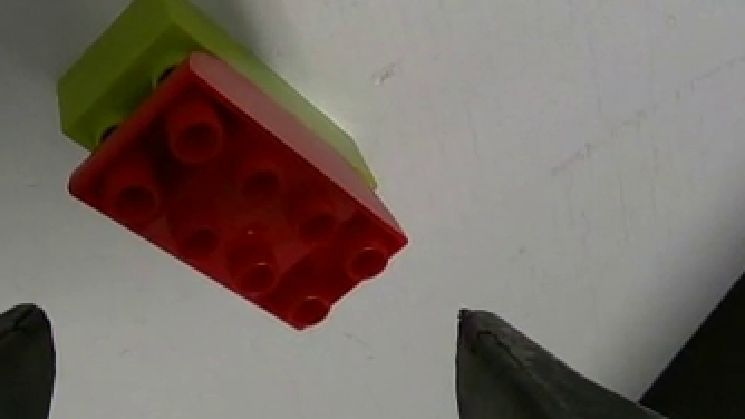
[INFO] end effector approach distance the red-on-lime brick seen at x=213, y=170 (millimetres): 26
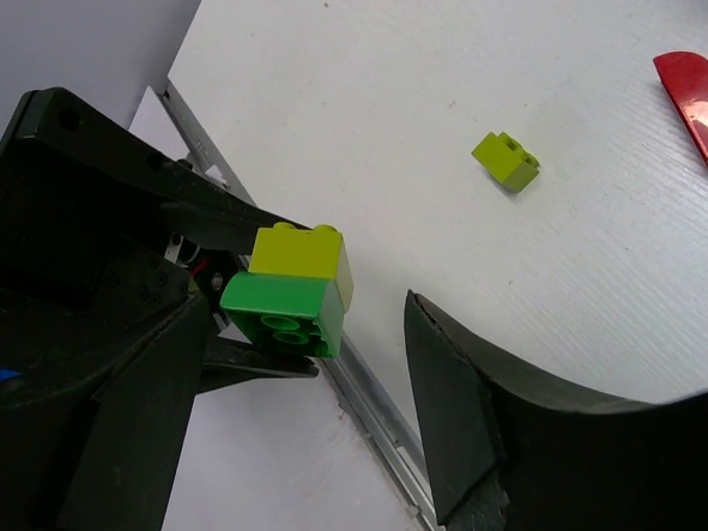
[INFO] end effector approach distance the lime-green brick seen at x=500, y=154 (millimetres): 158
